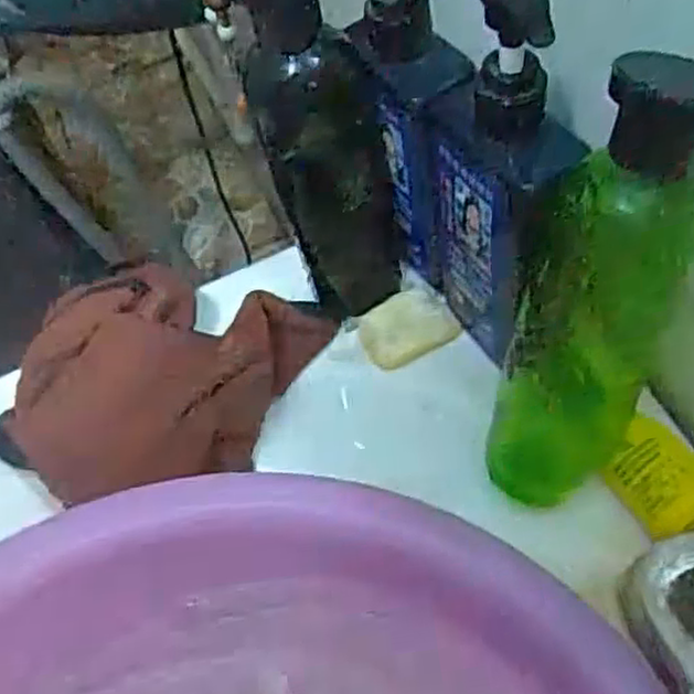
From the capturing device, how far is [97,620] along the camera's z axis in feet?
1.051

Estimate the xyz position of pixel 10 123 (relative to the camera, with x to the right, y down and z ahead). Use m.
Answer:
(-0.350, -0.233, 0.835)

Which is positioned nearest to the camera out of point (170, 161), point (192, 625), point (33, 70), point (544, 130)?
point (544, 130)

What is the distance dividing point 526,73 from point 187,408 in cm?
21.6

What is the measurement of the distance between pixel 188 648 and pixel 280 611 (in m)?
0.040

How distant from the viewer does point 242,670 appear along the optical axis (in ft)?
1.094

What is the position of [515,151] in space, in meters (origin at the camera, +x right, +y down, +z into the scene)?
(0.067, -0.077, 0.311)

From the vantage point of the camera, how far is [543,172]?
315mm

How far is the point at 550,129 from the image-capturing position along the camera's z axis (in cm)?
29.9

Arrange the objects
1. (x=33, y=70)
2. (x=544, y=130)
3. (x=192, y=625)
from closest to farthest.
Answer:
(x=544, y=130) → (x=192, y=625) → (x=33, y=70)

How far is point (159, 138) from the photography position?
2.920 ft

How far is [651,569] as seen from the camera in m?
0.303

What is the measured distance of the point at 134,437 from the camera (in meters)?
0.384

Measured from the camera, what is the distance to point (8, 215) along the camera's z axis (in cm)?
88.7

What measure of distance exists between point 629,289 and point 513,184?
0.070m

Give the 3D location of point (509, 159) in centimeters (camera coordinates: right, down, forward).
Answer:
(6.5, -7.5, 31.5)

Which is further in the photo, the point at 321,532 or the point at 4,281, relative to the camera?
the point at 4,281

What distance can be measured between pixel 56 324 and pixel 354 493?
16.8cm

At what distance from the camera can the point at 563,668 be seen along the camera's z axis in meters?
0.323

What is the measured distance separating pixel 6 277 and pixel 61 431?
0.608 meters

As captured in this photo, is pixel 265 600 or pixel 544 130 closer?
pixel 544 130

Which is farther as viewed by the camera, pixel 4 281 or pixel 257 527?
pixel 4 281

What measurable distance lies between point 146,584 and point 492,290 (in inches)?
7.62
